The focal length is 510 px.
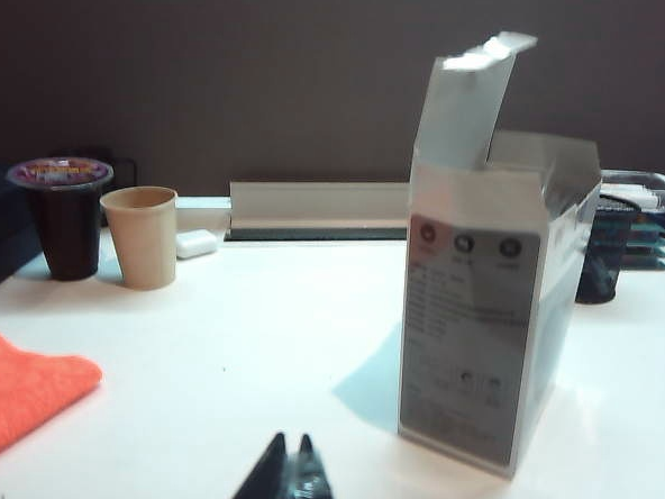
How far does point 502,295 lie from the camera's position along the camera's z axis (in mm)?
276

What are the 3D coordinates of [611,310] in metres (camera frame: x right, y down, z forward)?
(0.283, 0.062, 0.515)

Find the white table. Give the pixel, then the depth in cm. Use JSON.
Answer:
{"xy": [285, 336], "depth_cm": 46.1}

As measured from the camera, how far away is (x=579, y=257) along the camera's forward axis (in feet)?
1.115

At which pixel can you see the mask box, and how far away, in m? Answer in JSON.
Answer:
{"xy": [500, 302], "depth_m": 0.279}

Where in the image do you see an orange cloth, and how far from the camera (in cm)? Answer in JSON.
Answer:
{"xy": [18, 389], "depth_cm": 36.4}

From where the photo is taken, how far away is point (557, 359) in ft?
1.247

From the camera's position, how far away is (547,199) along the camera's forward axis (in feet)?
1.141

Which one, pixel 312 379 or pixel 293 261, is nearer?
pixel 312 379

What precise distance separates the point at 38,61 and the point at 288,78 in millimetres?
327

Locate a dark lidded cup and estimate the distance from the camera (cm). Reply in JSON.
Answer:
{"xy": [61, 215], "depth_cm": 51.0}

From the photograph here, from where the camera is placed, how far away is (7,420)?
1.108ft

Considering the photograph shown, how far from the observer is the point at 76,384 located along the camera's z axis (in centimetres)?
37.4

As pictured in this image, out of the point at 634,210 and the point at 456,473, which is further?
the point at 634,210

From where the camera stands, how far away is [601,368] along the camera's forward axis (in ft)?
1.396

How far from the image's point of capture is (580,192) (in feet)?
1.100

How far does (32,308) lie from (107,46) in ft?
1.208

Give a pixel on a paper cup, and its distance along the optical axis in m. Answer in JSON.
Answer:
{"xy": [139, 236], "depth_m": 0.510}

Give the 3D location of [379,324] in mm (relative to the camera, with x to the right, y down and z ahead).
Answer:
(45, 71, 485)

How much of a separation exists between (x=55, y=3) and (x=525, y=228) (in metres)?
0.670

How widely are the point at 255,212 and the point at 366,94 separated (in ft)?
0.763

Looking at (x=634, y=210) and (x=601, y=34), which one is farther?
(x=601, y=34)
